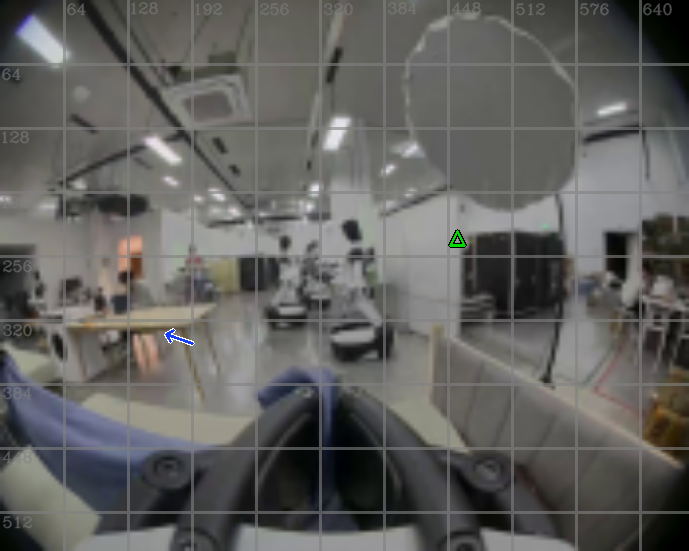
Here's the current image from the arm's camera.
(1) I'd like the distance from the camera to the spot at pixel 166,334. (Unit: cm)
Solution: Approx. 248 cm
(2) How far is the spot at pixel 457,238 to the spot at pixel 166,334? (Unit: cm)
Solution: Approx. 399 cm
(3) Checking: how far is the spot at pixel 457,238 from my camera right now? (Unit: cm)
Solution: Approx. 226 cm
